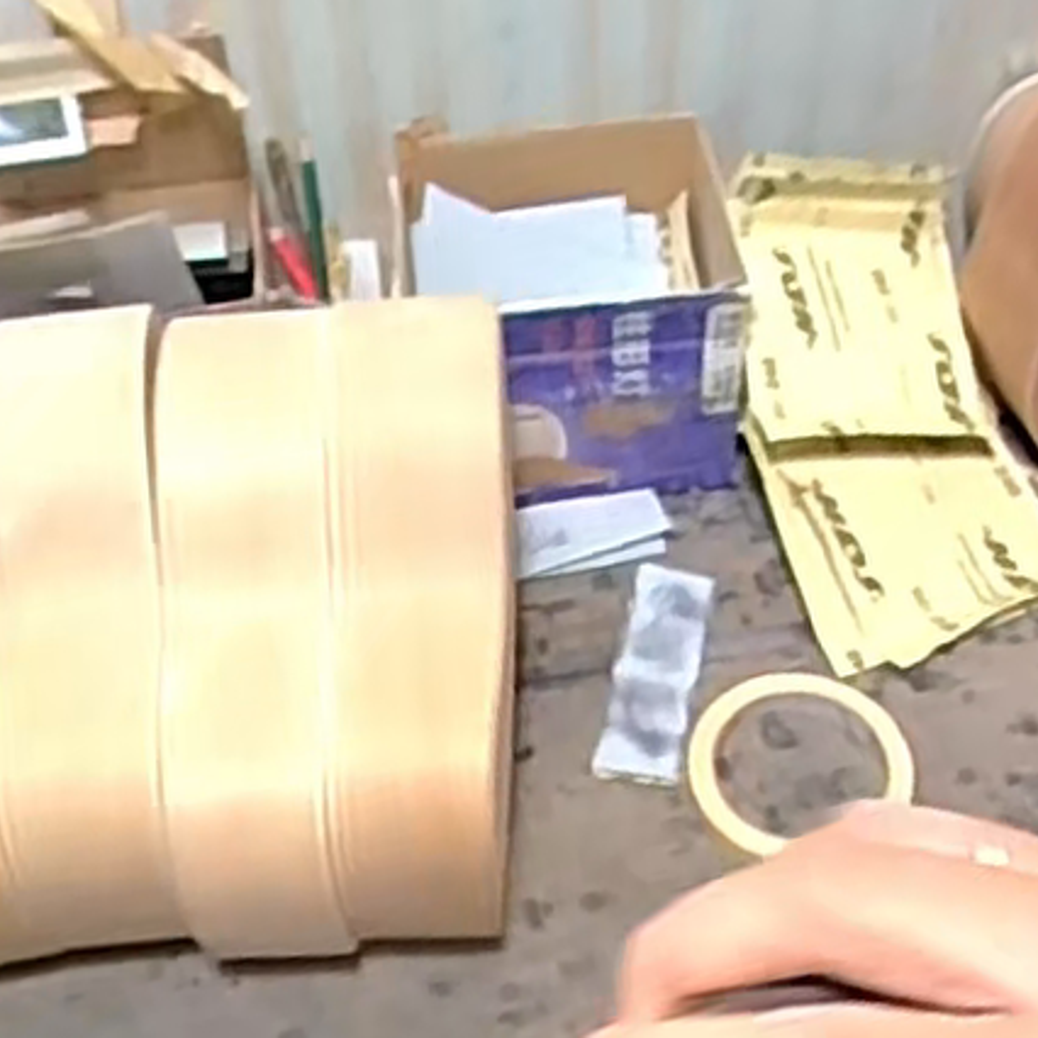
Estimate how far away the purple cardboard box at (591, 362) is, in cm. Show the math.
Opposite edges: (569, 126), (569, 497)
Real size: about 20.3 cm
Apparent size = 497 - 126 = 371 px
Focal length: about 1590 px
Distance from the camera = focal length * real size / apparent size = 1590 * 20.3 / 371 = 87.0 cm
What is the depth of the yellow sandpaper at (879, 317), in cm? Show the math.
Opposite edges: (851, 159), (851, 441)
Real size: about 15.2 cm
Apparent size = 441 - 159 = 282 px
Distance from the camera = focal length * real size / apparent size = 1590 * 15.2 / 282 = 85.7 cm
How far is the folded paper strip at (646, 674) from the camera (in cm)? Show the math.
Opposite edges: (673, 567), (632, 780)
Real size: about 10.9 cm
Apparent size = sqrt((673 - 632)^2 + (780 - 567)^2) = 217 px
Distance from the camera = focal length * real size / apparent size = 1590 * 10.9 / 217 = 79.9 cm
